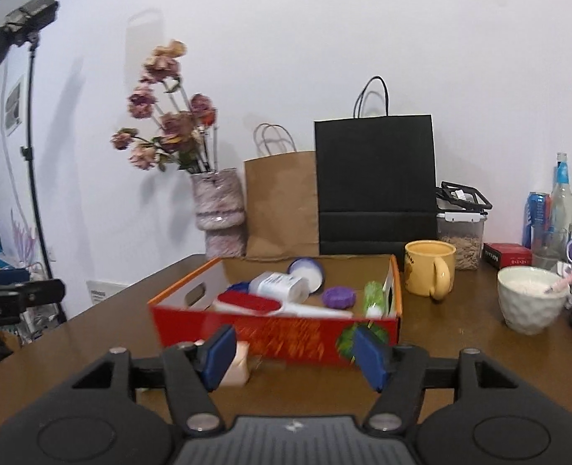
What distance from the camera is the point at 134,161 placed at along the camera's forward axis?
0.689m

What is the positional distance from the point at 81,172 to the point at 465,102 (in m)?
1.406

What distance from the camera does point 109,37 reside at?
91.8 cm

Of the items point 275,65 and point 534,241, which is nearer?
point 534,241

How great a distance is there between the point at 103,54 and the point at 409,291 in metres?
1.345

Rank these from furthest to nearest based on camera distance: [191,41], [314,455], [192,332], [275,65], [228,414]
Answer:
[191,41] > [275,65] > [192,332] > [228,414] > [314,455]

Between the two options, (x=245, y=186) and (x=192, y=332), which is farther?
(x=245, y=186)

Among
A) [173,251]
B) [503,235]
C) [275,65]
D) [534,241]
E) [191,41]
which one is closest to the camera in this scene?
[534,241]

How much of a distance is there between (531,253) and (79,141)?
159.3cm

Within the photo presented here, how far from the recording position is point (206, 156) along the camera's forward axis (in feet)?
2.565

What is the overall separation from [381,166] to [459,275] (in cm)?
27.4

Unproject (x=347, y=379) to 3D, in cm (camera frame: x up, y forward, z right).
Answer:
(-16.1, 30.7, 6.7)

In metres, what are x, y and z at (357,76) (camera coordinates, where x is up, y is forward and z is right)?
(0.379, 0.664, 0.167)

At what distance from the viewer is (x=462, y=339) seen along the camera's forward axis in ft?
1.129

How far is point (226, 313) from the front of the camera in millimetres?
352

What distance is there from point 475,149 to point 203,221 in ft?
2.242

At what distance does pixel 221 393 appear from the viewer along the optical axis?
30.3 centimetres

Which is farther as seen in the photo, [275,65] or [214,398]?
[275,65]

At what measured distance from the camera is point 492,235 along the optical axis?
0.627 metres

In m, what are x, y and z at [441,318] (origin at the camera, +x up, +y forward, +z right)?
(-0.125, 0.406, 0.231)

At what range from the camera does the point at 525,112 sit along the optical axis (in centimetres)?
52.4

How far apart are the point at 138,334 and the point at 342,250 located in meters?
0.442

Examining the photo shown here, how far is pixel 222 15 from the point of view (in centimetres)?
74.4
